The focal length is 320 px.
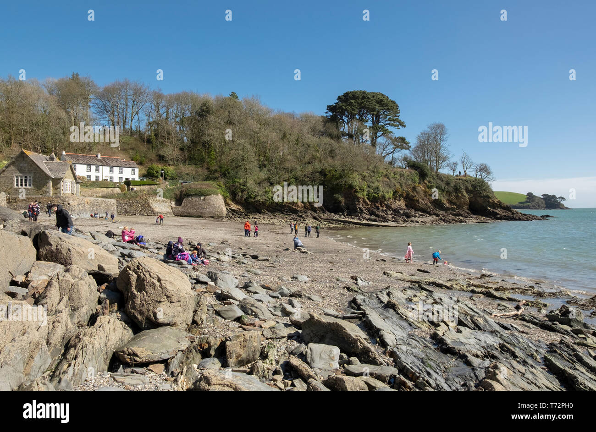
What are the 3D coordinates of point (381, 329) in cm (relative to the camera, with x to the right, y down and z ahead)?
(190, 258, 722)

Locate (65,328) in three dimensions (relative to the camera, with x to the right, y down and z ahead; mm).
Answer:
(-3916, 1898, 5348)

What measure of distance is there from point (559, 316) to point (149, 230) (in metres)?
27.1

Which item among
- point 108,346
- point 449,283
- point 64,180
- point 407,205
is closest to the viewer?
point 108,346

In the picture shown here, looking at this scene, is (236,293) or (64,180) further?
(64,180)

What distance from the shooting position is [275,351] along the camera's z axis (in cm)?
575

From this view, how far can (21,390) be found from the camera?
3.72m

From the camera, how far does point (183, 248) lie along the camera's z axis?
12.8 metres

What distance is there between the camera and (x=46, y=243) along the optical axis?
7.83 metres

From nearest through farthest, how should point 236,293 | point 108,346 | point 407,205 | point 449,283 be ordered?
point 108,346
point 236,293
point 449,283
point 407,205

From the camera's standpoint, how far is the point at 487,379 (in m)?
5.44

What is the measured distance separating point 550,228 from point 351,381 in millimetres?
62527

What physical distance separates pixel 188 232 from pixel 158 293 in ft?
79.6

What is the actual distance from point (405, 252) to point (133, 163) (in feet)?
161

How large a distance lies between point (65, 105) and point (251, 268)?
64184 mm

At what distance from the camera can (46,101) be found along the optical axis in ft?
175

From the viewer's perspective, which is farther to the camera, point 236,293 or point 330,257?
point 330,257

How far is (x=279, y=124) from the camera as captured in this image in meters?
58.0

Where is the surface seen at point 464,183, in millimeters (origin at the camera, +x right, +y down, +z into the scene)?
(34026, -6740, 64875)

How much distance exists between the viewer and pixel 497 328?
8406 millimetres

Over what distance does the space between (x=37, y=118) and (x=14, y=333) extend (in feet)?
190

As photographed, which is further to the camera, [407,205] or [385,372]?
[407,205]

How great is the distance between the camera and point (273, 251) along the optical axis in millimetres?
20984
